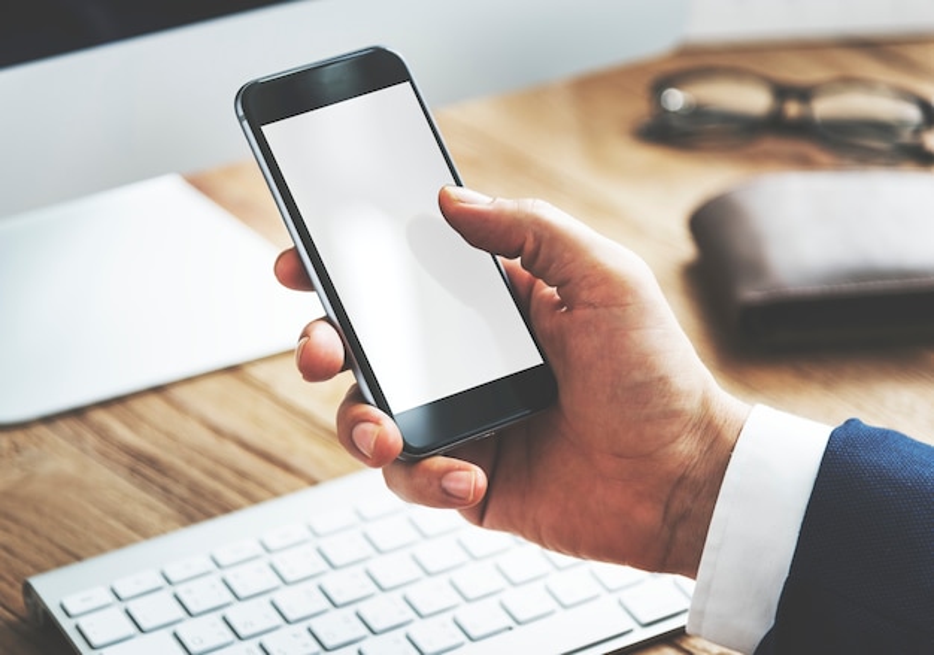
**Question:** Sanity check: how long is the smartphone really?
**Answer:** ~132 mm

